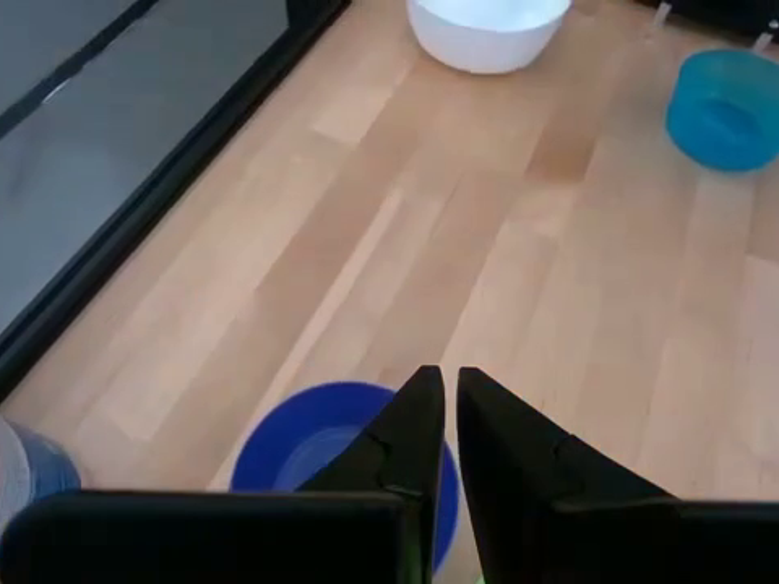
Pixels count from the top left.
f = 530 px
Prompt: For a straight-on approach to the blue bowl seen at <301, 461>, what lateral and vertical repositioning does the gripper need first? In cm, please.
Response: 7.0 to the left, 14.8 down

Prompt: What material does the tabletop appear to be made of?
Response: Light-coloured wood

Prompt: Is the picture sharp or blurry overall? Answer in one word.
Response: Blurry

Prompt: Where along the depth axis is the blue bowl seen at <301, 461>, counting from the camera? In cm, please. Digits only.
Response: 32.0

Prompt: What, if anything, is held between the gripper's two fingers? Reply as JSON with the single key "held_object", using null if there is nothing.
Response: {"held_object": null}

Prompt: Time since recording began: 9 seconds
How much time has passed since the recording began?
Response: 9 seconds

